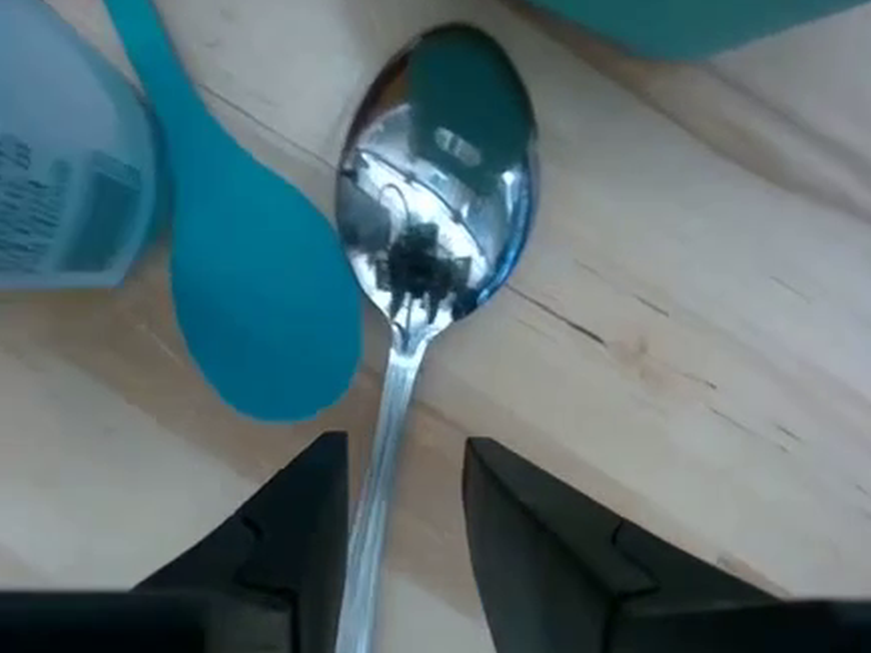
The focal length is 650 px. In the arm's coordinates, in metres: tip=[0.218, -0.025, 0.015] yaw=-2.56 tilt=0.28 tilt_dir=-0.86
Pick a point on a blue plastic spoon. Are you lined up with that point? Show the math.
Blue plastic spoon: at (245, 289)
Going straight down, the gripper lands at: (403, 426)
Error right in the image: about -0.033 m
Error up in the image: about 0.029 m
Image right, in the arm's axes = (cos(yaw), sin(yaw)) = (cos(-2.56), sin(-2.56)) = (-0.836, -0.549)
Image up, in the arm's axes = (-sin(yaw), cos(yaw)) = (0.549, -0.836)
Move = error right * image right + error up * image up = -0.033 * (-0.836, -0.549) + 0.029 * (0.549, -0.836) = (0.044, -0.006) m
Goal = tip + move = (0.218, -0.025) + (0.044, -0.006) = (0.262, -0.031) m
Length of the move = sqrt(0.044^2 + (-0.006)^2) = 0.044 m
Lined up (within 0.02 m)? 0.044 >= 0.02, so no
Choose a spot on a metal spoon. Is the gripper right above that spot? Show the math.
Metal spoon: at (429, 179)
Going straight down, the gripper lands at: (403, 426)
Error right in the image: about 0.005 m
Error up in the image: about 0.051 m
Image right, in the arm's axes = (cos(yaw), sin(yaw)) = (cos(-2.56), sin(-2.56)) = (-0.836, -0.549)
Image up, in the arm's axes = (-sin(yaw), cos(yaw)) = (0.549, -0.836)
Move = error right * image right + error up * image up = 0.005 * (-0.836, -0.549) + 0.051 * (0.549, -0.836) = (0.024, -0.045) m
Goal = tip + move = (0.218, -0.025) + (0.024, -0.045) = (0.242, -0.070) m
Length of the move = sqrt(0.024^2 + (-0.045)^2) = 0.051 m
Lined up (within 0.02 m)? 0.051 >= 0.02, so no
